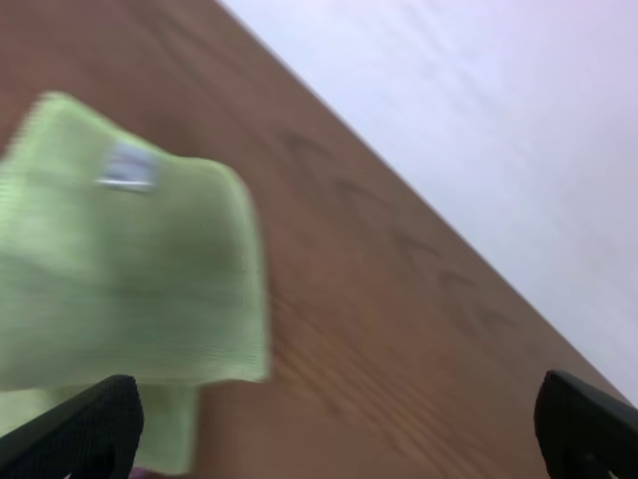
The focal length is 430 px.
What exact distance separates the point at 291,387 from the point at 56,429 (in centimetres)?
33.5

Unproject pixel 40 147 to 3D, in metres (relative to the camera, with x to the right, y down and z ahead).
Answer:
(-0.128, -0.042, 0.200)

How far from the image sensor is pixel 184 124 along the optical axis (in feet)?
1.360

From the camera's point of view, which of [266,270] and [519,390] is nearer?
[266,270]

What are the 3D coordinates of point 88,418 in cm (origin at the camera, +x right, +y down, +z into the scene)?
(-4.4, 3.4, 8.2)

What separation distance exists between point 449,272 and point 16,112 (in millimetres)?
530

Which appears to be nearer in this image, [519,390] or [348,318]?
[348,318]

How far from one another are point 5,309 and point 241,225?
5.02 inches

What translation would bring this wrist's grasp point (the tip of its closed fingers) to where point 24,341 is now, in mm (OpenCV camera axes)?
(-122, 8, 83)

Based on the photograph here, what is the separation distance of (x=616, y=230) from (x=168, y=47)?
2.156 ft

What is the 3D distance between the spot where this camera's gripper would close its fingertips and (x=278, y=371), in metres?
0.309

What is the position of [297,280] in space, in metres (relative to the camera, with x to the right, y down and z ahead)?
(-0.022, 0.041, 0.438)

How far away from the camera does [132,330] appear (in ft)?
0.698

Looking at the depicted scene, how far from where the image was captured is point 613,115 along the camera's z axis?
1.706ft

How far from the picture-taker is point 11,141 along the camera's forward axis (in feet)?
1.034

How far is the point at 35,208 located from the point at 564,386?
208 millimetres

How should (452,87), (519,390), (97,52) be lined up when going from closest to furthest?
(97,52), (452,87), (519,390)

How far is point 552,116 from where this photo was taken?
0.539 m

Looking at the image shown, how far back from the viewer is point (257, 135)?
0.471 m

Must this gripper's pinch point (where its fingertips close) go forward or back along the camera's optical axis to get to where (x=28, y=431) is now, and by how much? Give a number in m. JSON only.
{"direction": "back", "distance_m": 0.023}

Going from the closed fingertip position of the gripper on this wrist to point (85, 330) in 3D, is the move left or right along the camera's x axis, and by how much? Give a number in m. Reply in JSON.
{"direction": "left", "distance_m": 0.106}

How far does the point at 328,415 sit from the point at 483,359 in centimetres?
29.5

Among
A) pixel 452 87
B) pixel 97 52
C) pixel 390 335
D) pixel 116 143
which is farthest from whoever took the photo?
pixel 452 87

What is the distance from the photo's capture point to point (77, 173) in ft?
0.684

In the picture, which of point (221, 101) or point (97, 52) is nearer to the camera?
point (97, 52)

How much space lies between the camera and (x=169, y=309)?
0.751 feet

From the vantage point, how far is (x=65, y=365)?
189mm
